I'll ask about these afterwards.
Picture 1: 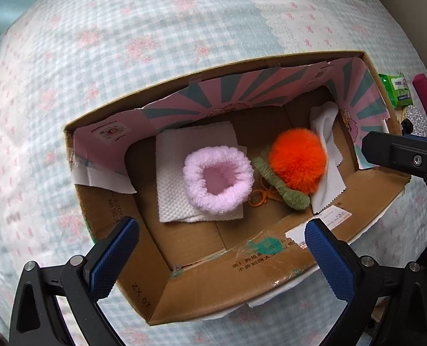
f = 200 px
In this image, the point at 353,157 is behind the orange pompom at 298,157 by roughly 6cm.
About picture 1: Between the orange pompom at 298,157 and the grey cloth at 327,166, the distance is 4cm.
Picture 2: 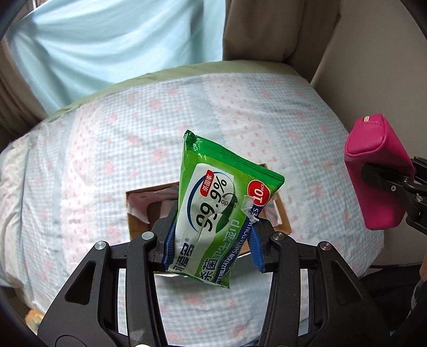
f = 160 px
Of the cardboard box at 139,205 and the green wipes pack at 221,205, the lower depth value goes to the green wipes pack.
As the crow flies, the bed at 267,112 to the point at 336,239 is 49cm.
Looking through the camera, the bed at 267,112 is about 54cm away.
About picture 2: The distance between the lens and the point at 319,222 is 39cm.
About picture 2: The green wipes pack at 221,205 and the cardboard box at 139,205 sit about 32cm from each other.
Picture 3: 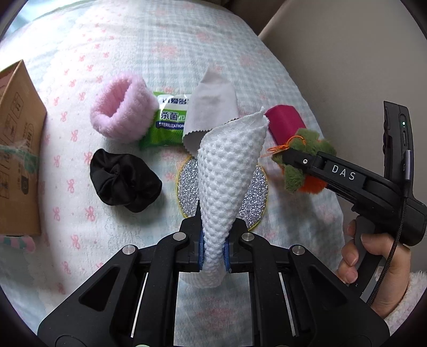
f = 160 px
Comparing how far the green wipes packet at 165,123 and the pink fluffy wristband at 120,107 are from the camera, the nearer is the pink fluffy wristband.
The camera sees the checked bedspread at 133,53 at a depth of 20cm.
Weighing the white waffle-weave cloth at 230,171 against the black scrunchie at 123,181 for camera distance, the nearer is the white waffle-weave cloth.
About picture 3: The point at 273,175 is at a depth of 23cm.
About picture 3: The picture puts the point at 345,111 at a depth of 36cm.
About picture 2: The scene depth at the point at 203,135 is 49cm.
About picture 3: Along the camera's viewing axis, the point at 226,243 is 8cm out.
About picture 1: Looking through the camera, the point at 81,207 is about 12cm away.
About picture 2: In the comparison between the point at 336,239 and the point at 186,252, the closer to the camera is the point at 186,252.
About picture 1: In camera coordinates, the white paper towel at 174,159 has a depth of 20cm.
